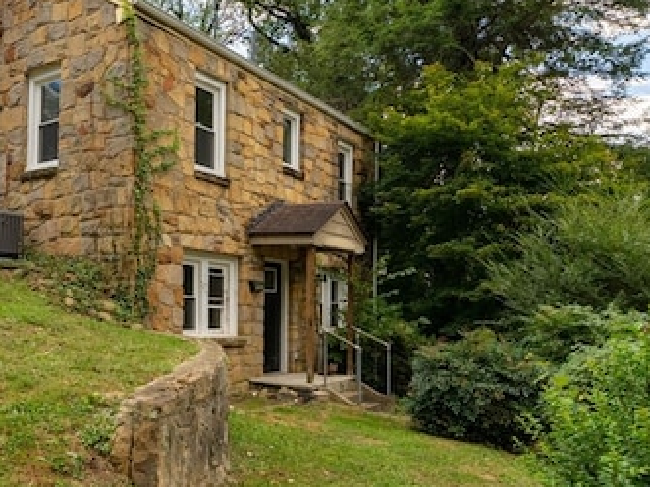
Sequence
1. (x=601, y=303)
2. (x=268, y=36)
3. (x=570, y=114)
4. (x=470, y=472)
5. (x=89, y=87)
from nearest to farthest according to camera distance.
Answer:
1. (x=470, y=472)
2. (x=89, y=87)
3. (x=601, y=303)
4. (x=570, y=114)
5. (x=268, y=36)

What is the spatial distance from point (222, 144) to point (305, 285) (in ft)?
10.6

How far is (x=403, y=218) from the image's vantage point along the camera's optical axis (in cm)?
1420

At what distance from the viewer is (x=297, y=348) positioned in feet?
38.8

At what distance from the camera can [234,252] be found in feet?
33.1

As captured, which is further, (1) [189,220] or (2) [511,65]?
(2) [511,65]

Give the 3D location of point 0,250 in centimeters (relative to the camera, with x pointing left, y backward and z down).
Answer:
(483, -851, 9)

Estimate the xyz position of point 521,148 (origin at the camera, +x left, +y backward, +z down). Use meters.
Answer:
(-3.93, -13.78, -1.95)

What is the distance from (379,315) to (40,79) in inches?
307

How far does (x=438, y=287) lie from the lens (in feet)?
45.0

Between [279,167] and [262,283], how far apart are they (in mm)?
2246

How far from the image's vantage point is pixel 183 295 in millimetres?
9245

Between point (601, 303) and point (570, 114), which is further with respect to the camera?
point (570, 114)

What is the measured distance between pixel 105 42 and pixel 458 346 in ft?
23.0

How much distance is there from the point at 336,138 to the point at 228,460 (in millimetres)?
9711

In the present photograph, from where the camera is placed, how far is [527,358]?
9.55 metres

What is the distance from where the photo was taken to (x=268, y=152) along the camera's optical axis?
1112 cm

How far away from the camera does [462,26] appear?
17.8 meters

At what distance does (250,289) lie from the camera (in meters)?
10.5

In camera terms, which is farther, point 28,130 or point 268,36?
point 268,36

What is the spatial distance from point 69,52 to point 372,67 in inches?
414

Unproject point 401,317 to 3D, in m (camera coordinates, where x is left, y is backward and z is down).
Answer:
(-1.56, -13.71, 1.60)

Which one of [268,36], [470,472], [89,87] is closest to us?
[470,472]
